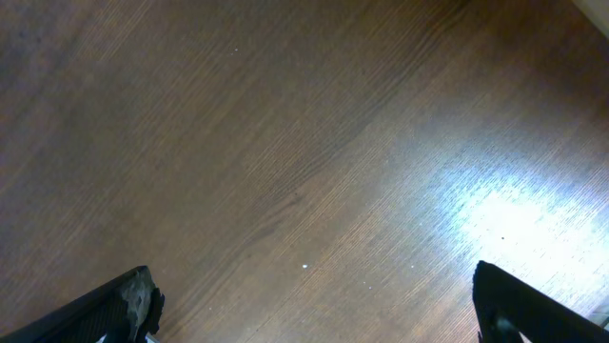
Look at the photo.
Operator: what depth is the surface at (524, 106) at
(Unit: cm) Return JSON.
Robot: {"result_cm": 35.9}
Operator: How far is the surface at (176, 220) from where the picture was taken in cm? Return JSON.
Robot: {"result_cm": 37.3}
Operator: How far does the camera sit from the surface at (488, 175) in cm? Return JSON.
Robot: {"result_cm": 36.8}
